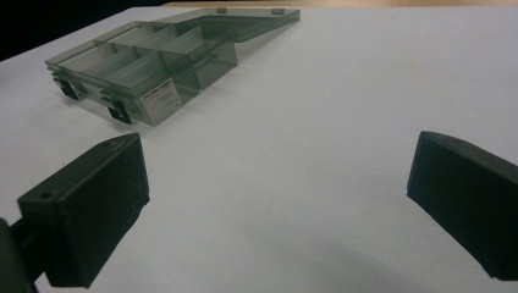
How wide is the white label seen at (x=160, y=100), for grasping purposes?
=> That'd be about 3.3 centimetres.
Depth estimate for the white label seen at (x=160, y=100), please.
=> Close to 23.6 centimetres.
